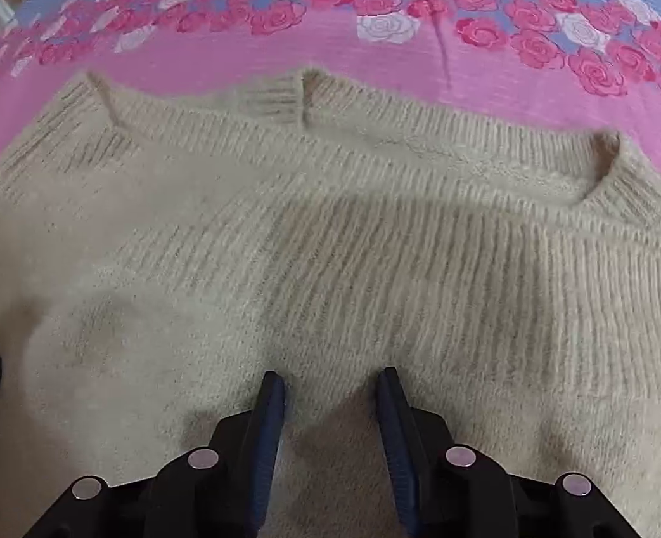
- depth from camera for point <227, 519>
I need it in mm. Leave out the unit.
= 63
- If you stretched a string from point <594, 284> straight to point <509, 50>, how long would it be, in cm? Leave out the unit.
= 13.2
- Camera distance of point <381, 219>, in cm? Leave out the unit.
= 14.2
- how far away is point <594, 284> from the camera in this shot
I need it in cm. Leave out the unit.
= 11.8
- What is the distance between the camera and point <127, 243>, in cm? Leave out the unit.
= 15.2
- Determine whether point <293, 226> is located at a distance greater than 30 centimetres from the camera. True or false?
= false
